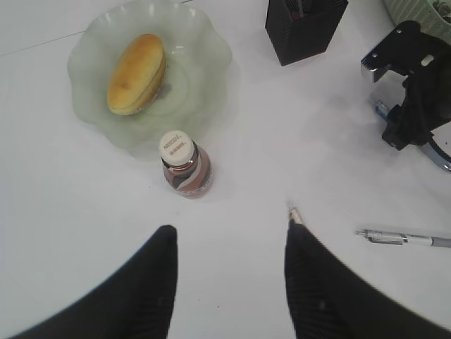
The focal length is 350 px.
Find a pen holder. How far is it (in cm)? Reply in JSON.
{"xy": [301, 33], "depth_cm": 45.0}
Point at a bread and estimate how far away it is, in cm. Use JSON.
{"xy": [138, 74], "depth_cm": 45.0}
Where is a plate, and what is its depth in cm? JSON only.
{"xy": [192, 94], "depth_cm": 50.8}
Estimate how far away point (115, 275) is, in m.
0.086
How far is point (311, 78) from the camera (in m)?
0.515
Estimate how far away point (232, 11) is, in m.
0.544
